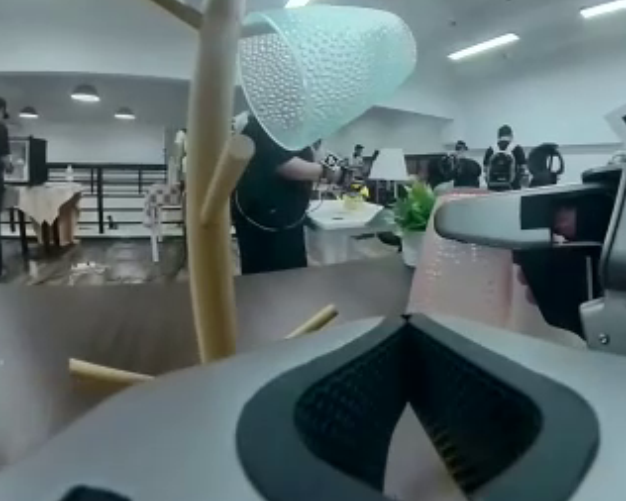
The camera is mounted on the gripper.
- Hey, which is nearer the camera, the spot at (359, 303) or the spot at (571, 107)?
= spot at (359, 303)
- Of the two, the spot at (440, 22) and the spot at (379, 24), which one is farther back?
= spot at (440, 22)
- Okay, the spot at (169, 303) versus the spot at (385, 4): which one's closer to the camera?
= spot at (169, 303)
